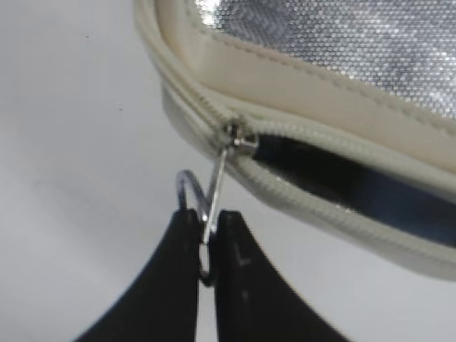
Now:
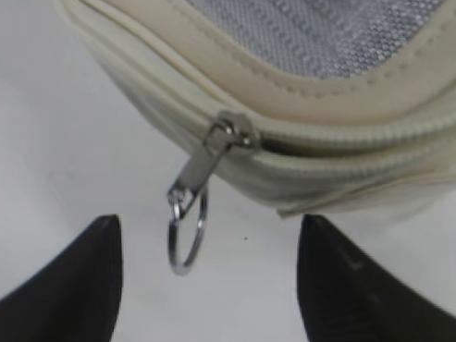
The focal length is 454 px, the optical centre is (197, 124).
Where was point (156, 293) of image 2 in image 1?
hidden
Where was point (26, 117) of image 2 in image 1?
[3, 122]
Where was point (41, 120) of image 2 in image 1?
[21, 124]
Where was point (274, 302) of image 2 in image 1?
hidden
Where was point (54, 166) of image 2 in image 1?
[42, 172]
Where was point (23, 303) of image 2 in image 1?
on the gripper
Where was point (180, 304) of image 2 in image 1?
hidden
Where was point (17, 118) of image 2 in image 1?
out of view
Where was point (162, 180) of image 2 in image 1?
[160, 182]
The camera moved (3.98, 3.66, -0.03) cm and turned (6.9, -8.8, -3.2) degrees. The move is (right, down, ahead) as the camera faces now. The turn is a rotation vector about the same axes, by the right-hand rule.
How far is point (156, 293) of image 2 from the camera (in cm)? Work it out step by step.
Same point in image 1: hidden, so can't triangulate
Depth by eye ≈ 27.0 cm
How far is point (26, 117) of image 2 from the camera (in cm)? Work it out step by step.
Same point in image 1: (3, 122)
Lens distortion: small
Without the rotation = (3, 122) rotated by (-6.9, 8.8, 3.2) degrees = (79, 167)
Disparity in x = 79 - 26 = 53 px
Pixels from centre = 79 - 197 = -118 px
Depth = (focal length × move right - pixels from centre × move ahead) / disparity = (454 × 3.98 - (-118) × (-0.03)) / 53 = (1806.92 - 3.54) / 53 = 1803.38 / 53 = 34.0 cm
